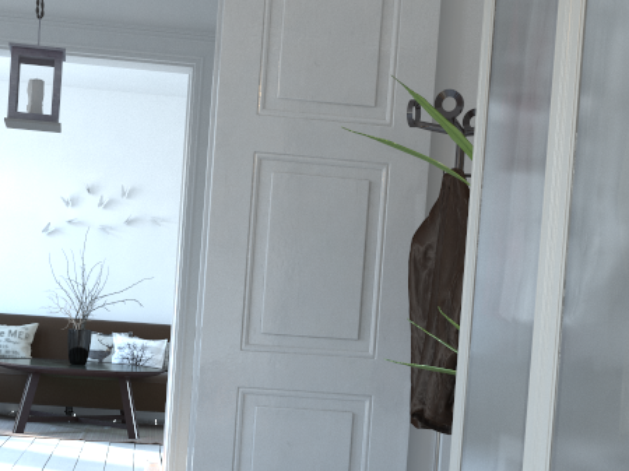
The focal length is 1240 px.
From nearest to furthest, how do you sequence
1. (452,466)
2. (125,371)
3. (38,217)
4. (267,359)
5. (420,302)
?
(452,466) → (420,302) → (267,359) → (125,371) → (38,217)

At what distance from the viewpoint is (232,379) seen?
12.3 ft

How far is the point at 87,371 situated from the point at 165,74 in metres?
2.55

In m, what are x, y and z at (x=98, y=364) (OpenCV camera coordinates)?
(-1.70, 1.01, 9.70)

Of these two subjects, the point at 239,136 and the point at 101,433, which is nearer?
the point at 239,136

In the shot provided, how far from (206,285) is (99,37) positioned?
11.1 ft

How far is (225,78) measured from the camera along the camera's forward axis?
381 cm

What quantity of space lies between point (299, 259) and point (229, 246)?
218 millimetres

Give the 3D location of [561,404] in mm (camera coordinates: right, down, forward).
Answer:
(797, 546, 3983)

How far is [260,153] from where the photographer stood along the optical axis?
3.81 meters

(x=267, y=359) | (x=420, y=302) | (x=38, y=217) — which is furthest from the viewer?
(x=38, y=217)

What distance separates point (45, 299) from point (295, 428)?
23.7 feet

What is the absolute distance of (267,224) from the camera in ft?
12.5

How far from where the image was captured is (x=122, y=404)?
9.71m

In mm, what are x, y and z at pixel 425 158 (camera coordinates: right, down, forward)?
(246, -169, 2783)

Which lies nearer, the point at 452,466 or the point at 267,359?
the point at 452,466

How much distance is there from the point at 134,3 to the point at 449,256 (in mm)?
3895

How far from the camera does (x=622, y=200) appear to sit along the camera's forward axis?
3714 millimetres

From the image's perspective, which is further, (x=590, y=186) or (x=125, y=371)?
(x=125, y=371)

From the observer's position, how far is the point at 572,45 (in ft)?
5.97

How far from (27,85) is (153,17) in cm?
188

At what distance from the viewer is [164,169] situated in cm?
1085

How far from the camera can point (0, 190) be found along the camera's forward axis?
1064 centimetres
